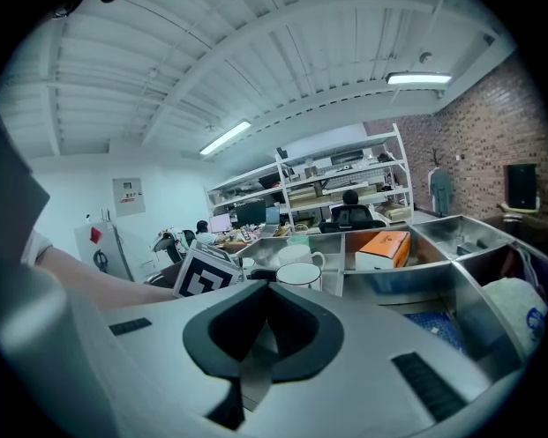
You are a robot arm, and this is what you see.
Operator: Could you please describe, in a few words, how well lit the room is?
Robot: Brightly lit by ceiling lights
Operator: Which one is more in the foreground, the cup seen at x=297, y=275 or the white mug seen at x=299, y=254? Reply in plain English.
Robot: The cup is in front.
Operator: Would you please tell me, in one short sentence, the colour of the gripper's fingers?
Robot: The gripper's fingers are black.
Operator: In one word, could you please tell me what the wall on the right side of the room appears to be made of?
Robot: Brick
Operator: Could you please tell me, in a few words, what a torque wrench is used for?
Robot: Tightening bolts to a set torque
